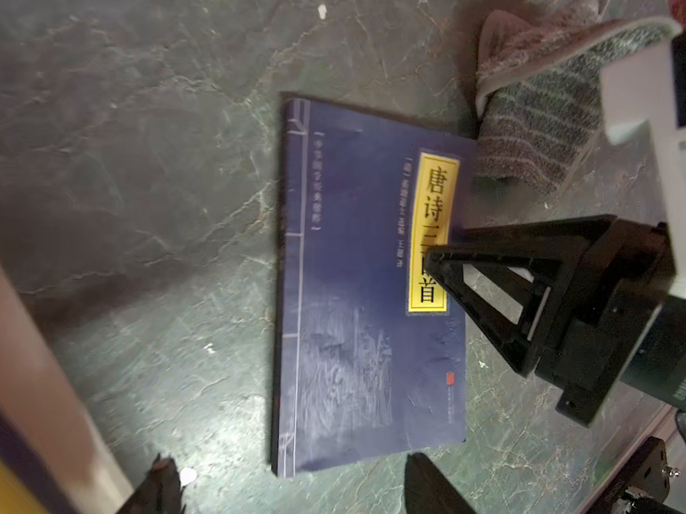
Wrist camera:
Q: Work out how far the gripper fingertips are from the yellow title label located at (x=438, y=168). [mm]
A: 196 mm
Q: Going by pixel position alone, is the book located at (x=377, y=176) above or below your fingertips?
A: above
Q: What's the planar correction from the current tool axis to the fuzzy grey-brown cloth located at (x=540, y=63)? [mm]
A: 149 mm to the right, then 102 mm up
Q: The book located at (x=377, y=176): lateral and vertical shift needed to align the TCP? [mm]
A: 49 mm to the right, then 46 mm up
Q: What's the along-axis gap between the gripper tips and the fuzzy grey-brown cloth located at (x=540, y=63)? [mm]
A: 177 mm
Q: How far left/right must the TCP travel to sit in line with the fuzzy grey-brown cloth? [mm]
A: 149 mm to the right
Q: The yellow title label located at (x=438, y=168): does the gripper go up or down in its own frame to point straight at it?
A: up
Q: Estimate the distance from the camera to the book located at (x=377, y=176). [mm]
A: 202 mm
